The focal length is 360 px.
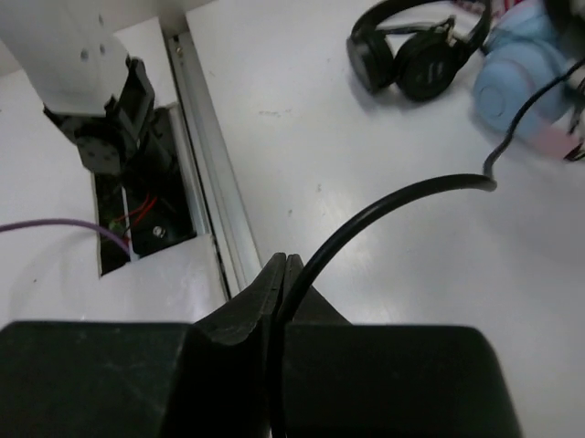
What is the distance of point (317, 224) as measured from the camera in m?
0.369

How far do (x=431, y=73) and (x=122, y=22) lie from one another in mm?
462

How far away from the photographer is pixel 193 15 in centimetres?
54.9

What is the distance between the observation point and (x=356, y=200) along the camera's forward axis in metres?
0.373

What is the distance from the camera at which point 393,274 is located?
1.097 feet

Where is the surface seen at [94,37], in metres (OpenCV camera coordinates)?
(-0.151, -0.131, 0.259)

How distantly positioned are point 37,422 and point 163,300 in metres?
0.352

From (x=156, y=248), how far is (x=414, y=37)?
13.76 inches

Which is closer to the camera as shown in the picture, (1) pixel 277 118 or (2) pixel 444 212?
(2) pixel 444 212

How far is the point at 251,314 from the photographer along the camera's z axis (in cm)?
8.3

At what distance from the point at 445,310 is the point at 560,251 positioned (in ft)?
0.388

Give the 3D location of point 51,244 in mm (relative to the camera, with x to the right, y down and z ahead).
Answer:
(-289, 32, 412)

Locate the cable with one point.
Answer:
(383, 205)

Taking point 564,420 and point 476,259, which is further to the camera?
point 476,259

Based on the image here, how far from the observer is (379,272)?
1.106 feet

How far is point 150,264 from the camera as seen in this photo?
0.374 m

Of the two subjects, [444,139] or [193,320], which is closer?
[193,320]

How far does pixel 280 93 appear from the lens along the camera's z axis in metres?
0.453
